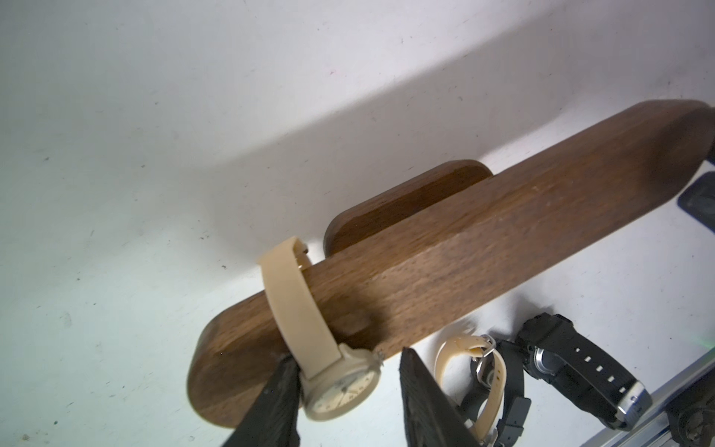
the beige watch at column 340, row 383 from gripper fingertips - 0.6 inches
